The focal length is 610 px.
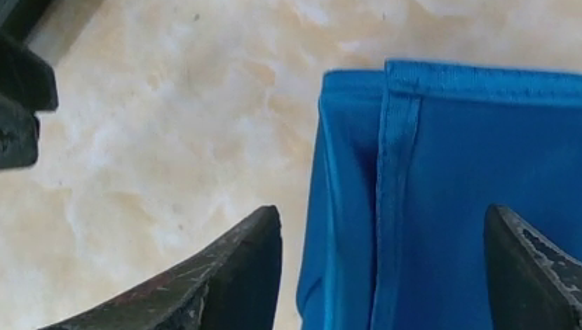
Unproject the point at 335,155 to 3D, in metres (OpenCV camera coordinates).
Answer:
(0.013, -0.003, 0.167)

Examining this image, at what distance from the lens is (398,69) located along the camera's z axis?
14.9 centimetres

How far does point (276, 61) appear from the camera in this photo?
0.220 m

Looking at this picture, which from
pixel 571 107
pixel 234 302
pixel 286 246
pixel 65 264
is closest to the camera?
pixel 234 302

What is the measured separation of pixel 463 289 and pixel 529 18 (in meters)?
0.090

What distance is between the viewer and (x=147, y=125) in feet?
0.788

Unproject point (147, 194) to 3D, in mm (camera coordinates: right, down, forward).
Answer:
(-51, 11, 237)

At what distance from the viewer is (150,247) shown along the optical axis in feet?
0.768

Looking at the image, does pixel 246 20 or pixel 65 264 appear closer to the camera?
pixel 246 20

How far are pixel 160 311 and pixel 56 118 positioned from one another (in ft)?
0.615

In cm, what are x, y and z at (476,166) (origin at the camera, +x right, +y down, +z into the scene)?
(4.7, 0.0, 15.0)

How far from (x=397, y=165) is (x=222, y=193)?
0.292 ft

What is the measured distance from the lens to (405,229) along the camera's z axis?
155 mm

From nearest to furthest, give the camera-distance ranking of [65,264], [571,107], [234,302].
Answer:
1. [234,302]
2. [571,107]
3. [65,264]

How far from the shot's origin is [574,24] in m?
0.178

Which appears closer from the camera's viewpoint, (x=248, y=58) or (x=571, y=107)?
(x=571, y=107)

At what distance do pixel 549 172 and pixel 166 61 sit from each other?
0.150m

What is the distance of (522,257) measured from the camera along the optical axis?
0.106 m

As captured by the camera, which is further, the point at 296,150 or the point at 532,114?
the point at 296,150

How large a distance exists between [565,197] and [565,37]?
0.058 meters

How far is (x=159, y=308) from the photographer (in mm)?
91

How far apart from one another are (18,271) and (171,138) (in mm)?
83

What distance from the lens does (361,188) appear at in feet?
0.538
